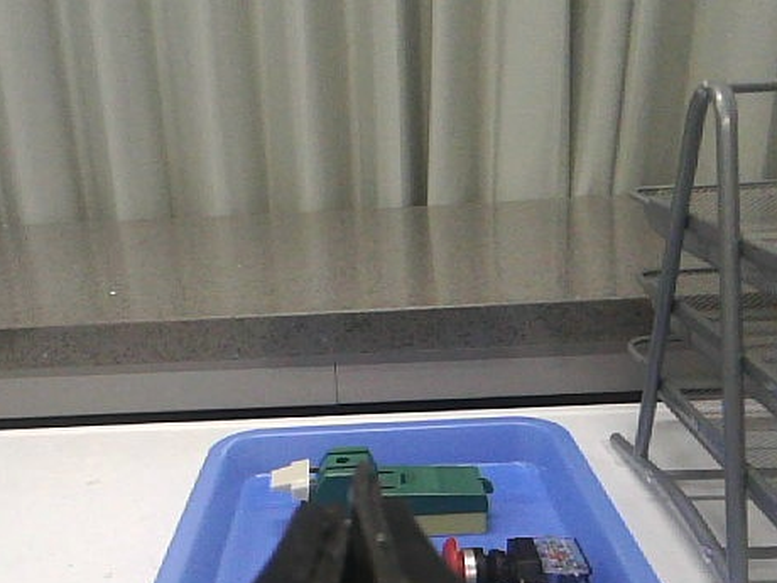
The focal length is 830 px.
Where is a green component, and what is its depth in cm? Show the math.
Location: (445, 495)
Edges: (316, 477), (488, 505)
Span in pixels = √((488 − 316)² + (505 − 477)²) = 174 px
Real span ≈ 10.9 cm
Depth = focal length × real span ÷ span in pixels = 830 × 10.9 ÷ 174 = 52.0 cm
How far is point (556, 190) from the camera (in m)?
1.209
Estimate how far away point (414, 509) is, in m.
0.519
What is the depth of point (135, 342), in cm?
72.1
